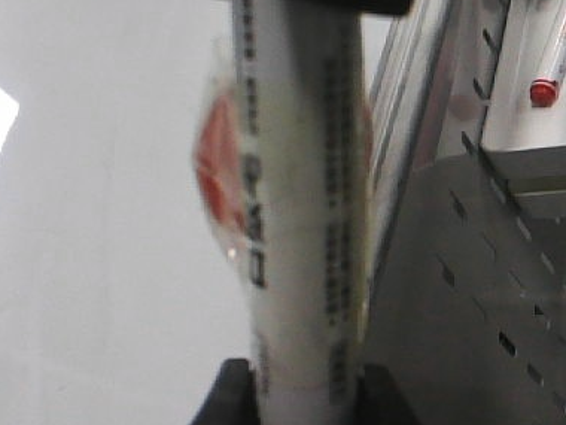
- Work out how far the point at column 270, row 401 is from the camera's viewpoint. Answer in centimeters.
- I'd say 10.3 centimeters.
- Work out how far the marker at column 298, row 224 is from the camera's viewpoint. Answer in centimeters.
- I'd say 9.1 centimeters.
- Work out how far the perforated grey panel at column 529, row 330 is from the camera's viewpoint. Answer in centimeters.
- I'd say 45.9 centimeters.
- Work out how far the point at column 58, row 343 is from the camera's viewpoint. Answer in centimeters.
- I'd say 20.5 centimeters.
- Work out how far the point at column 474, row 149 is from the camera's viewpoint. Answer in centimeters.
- I'd say 42.2 centimeters.
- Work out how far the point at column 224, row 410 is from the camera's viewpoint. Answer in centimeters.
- I'd say 9.6 centimeters.
